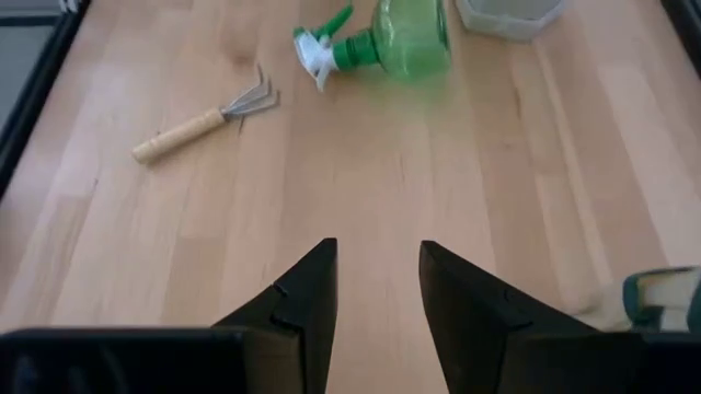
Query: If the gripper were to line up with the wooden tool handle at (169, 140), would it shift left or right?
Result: Left, no doubt.
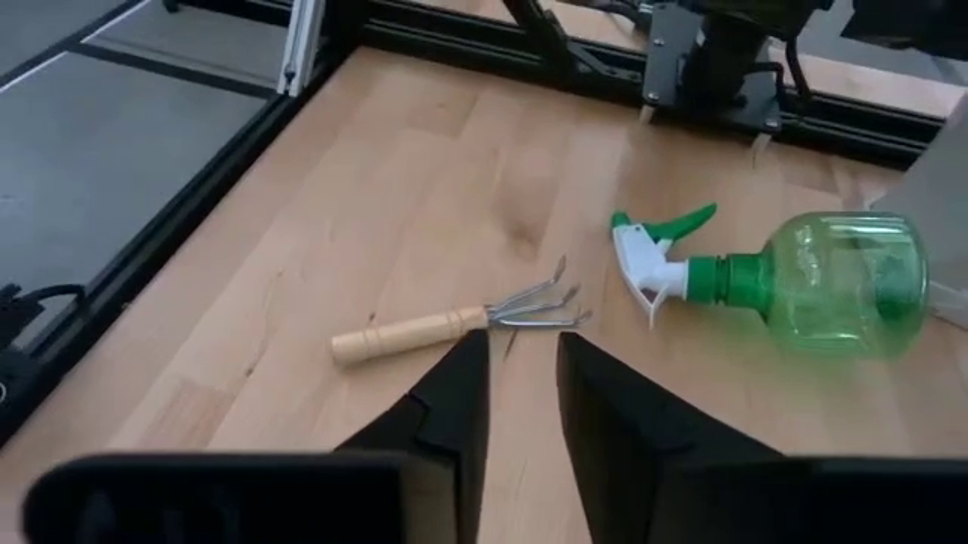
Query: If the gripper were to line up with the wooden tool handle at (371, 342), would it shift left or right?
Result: Left, no doubt.
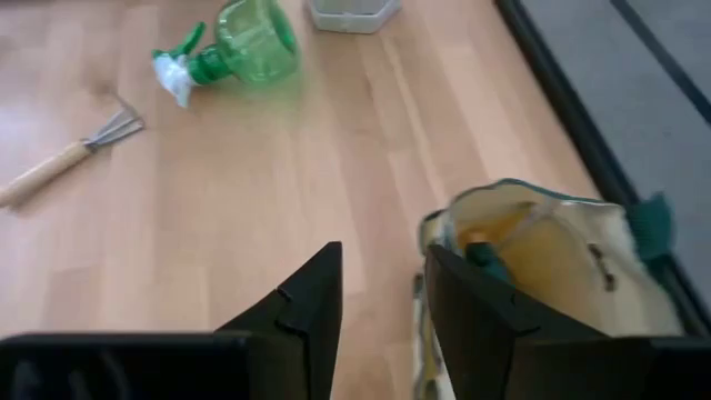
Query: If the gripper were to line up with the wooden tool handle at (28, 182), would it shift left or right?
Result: Left, no doubt.
